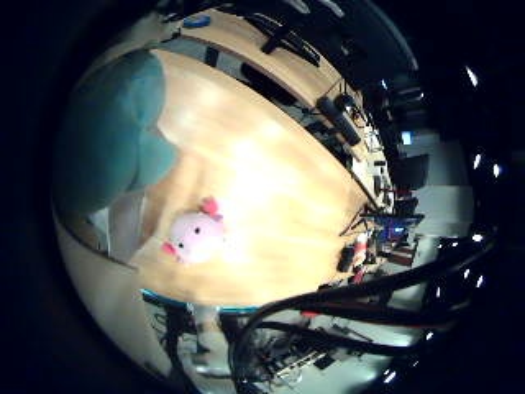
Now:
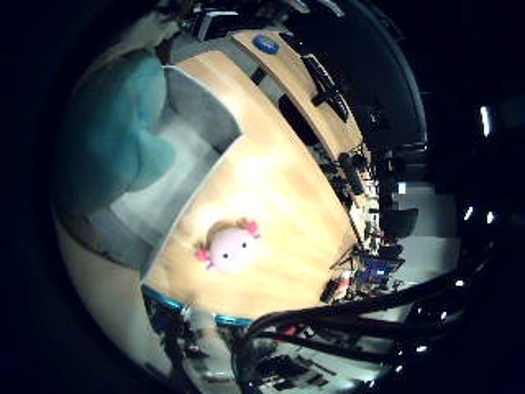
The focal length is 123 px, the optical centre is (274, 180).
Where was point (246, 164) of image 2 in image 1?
[194, 140]
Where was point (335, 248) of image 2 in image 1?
[343, 212]
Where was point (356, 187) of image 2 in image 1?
[351, 137]
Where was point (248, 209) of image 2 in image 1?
[208, 188]
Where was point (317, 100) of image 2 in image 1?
[268, 48]
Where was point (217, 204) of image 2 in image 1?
[172, 192]
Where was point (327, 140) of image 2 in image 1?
[294, 86]
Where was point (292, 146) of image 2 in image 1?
[250, 104]
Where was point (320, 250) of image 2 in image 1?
[322, 217]
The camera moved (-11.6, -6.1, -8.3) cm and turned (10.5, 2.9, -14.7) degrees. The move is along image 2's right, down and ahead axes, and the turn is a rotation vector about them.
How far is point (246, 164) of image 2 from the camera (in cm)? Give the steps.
In image 1: (194, 140)
Lens distortion: too large to triangulate
Depth ≈ 37.6 cm
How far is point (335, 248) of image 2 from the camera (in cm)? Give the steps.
In image 1: (343, 212)
Lens distortion: too large to triangulate
Depth ≈ 67.1 cm
